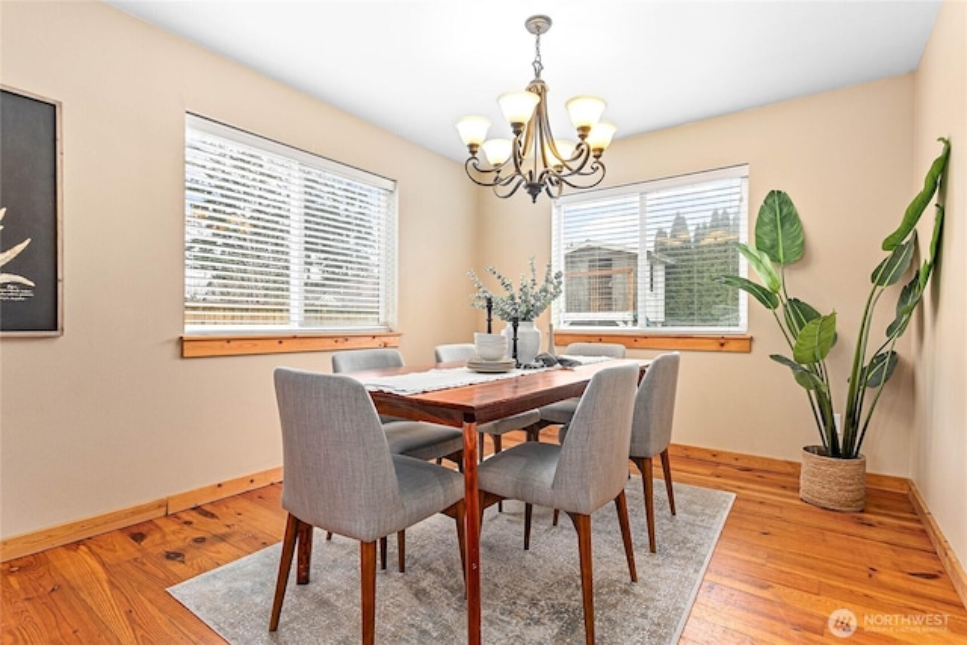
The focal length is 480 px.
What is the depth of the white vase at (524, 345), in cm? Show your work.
Edge pixels: (521, 320), (521, 364)
Physical size ≈ 22.4 cm
Apparent size = 364 - 320 = 44 px
Depth = focal length × physical size / apparent size = 480 × 22.4 / 44 = 244.4 cm
